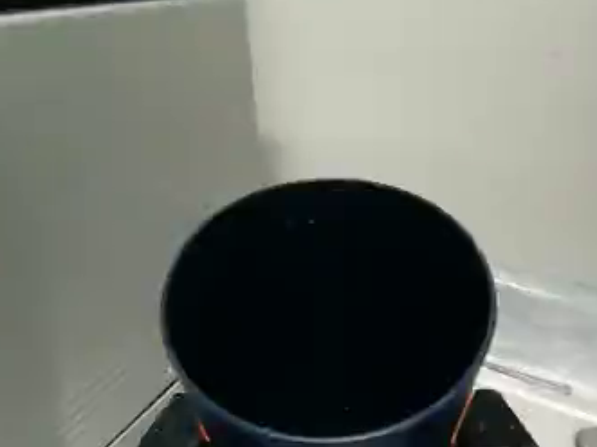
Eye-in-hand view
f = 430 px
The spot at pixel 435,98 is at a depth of 400 mm.
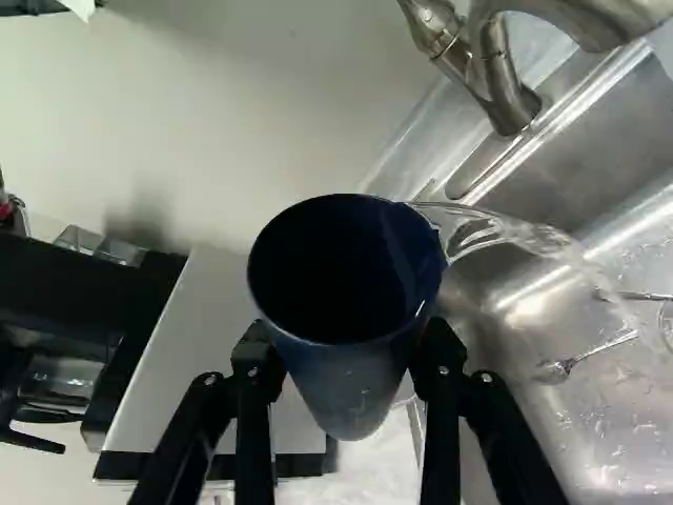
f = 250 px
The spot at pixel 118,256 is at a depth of 456 mm.
